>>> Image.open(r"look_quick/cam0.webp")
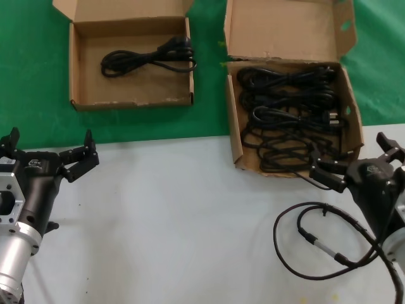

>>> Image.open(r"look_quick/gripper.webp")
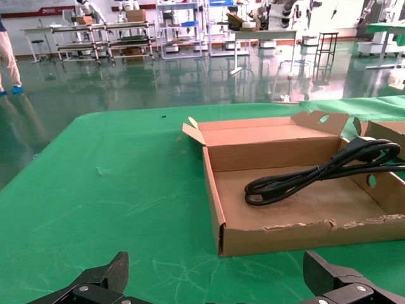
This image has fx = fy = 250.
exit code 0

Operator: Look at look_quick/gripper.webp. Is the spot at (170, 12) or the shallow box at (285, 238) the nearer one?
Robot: The shallow box at (285, 238).
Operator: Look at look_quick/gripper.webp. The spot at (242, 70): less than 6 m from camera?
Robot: Yes
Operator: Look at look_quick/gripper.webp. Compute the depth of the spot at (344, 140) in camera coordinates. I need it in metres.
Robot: Its depth is about 0.43 m.
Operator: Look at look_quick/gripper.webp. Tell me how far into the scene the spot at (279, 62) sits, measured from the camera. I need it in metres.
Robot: The camera is 4.32 m from the spot at (279, 62).
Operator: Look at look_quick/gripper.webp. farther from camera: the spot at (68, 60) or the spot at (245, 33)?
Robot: That's the spot at (68, 60).
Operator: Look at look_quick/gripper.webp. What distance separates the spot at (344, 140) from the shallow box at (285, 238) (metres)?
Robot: Approximately 0.25 m.
